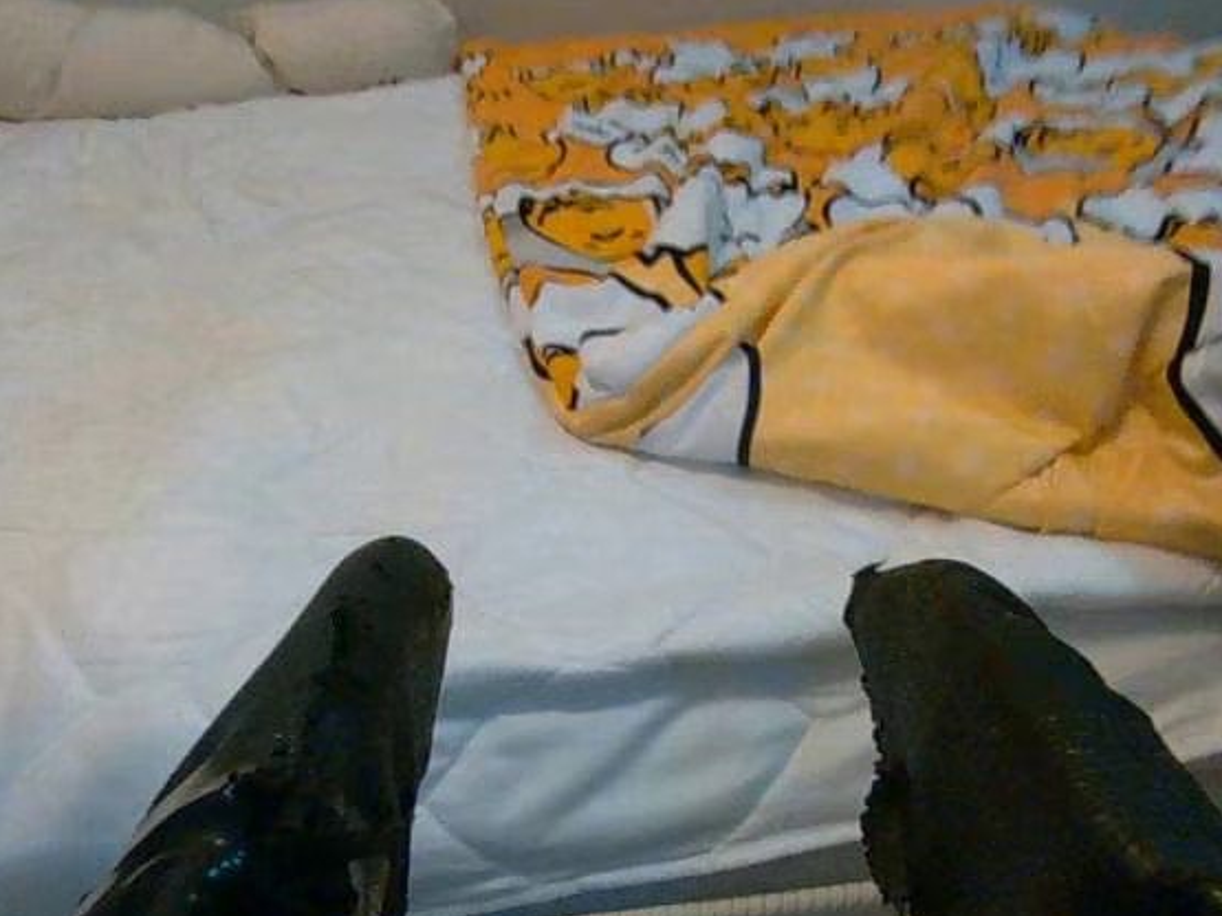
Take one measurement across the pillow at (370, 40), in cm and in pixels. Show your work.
True size ~ 26.4 cm
Edge pixels: (259, 53), (456, 31)
Size in pixels = sqrt((456 - 259)**2 + (53 - 31)**2) = 198 px
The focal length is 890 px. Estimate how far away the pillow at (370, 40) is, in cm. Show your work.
Depth = focal length * true size / size in pixels = 890 * 26.4 / 198 = 118.7 cm
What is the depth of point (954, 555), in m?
0.356
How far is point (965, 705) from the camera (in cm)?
7.7
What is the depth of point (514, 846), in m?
0.337
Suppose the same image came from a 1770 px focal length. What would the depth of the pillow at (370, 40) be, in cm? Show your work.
Depth = focal length * true size / size in pixels = 1770 * 26.4 / 198 = 236.0 cm
